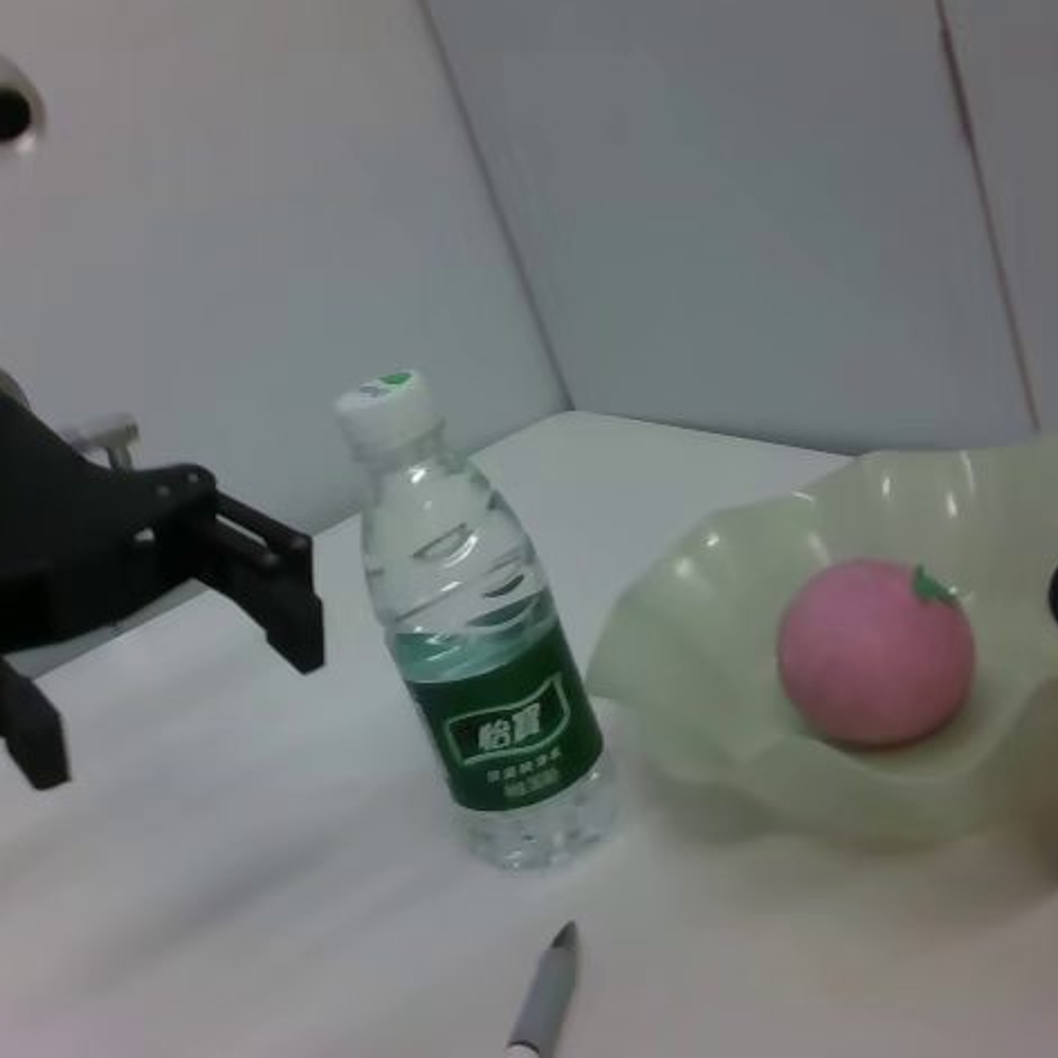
Could you tell me how long the bottle is in the real world? Round it.
Answer:
That's around 18 cm.
Between the bottle seen at [463, 607] and the fruit plate seen at [987, 517], how far is it? Round it.
Answer:
It's about 22 cm.
Looking at this photo, what's the depth of the pen seen at [544, 1011]? Round it.
Answer:
Somewhere near 40 cm.
I'm curious how wide the bottle is. Round it.
Answer:
6 cm
